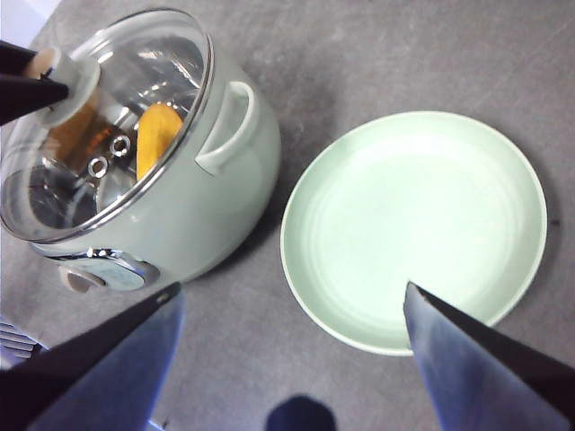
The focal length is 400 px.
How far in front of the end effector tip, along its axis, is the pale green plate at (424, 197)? ~19.9 cm
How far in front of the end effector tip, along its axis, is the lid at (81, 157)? ~28.5 cm
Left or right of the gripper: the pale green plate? right
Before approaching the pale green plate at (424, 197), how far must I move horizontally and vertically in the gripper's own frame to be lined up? right 10.7 cm; down 3.5 cm
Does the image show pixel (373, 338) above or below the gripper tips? below
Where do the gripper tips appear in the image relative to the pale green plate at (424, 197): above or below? below
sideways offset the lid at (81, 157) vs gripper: left 21.2 cm
